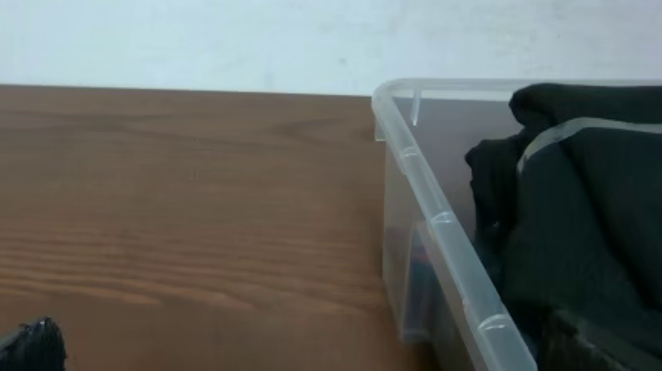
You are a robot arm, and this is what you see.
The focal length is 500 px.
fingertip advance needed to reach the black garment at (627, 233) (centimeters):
4.9
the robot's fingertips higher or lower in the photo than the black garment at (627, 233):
lower
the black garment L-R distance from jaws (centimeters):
right 9.8
